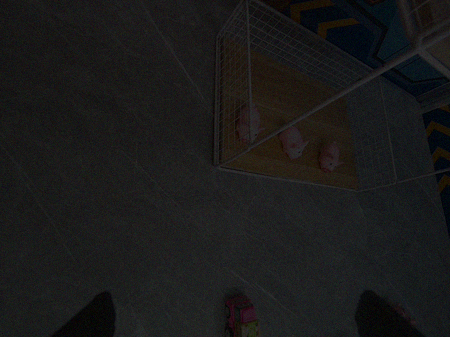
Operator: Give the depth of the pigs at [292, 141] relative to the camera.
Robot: Maybe 14.5 in.
